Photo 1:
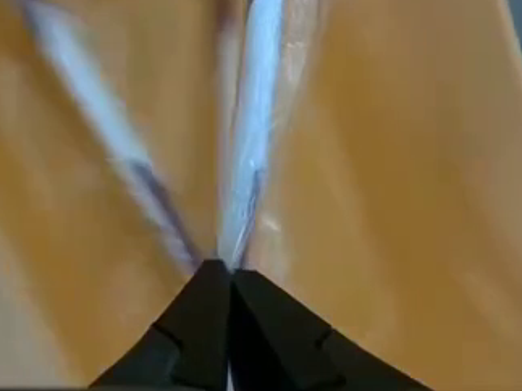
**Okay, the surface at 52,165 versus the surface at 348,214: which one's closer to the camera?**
The surface at 52,165.

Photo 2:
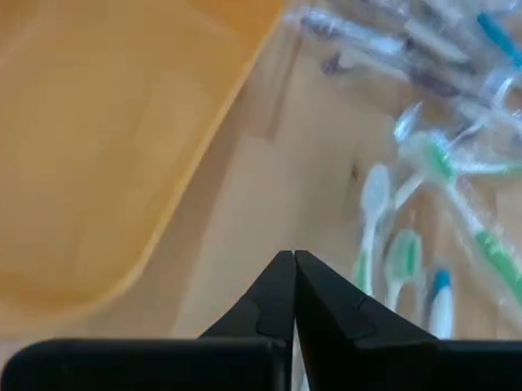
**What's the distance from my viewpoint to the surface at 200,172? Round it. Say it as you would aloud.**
Eight inches.

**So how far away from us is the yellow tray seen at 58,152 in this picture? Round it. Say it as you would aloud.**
Seven inches.

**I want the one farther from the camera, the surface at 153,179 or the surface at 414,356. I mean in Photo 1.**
The surface at 414,356.

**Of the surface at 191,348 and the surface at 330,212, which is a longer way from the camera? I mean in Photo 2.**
The surface at 330,212.

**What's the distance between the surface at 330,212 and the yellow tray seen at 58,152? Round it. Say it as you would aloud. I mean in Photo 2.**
Six inches.

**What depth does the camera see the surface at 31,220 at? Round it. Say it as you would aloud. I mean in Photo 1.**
Seven inches.

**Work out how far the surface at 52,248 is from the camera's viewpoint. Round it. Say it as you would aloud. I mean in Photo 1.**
Seven inches.

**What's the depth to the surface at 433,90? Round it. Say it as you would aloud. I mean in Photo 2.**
Nine inches.

